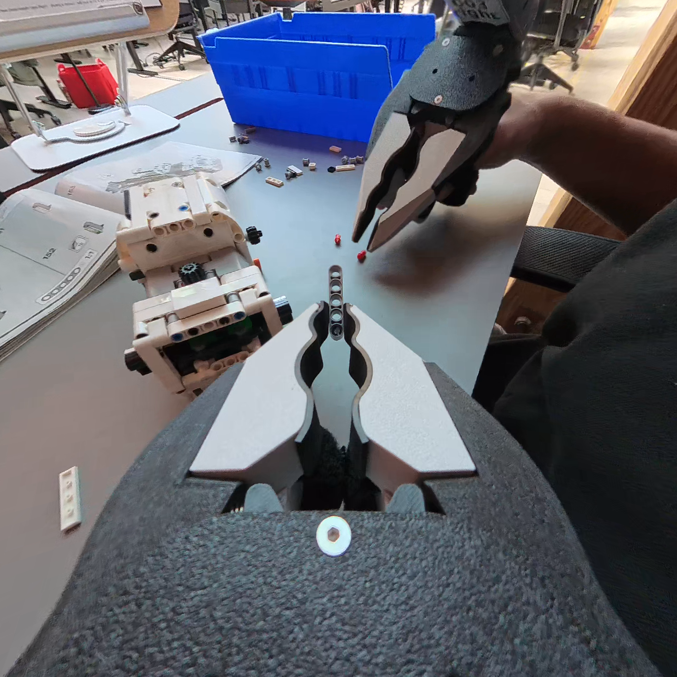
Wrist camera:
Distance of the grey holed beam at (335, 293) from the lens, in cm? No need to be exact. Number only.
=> 15
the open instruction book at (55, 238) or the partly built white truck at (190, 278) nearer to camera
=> partly built white truck
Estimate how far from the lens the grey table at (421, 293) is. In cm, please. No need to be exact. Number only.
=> 24
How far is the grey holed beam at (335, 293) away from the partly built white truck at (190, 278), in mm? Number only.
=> 81
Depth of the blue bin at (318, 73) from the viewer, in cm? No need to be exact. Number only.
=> 36
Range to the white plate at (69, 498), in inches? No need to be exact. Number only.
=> 6
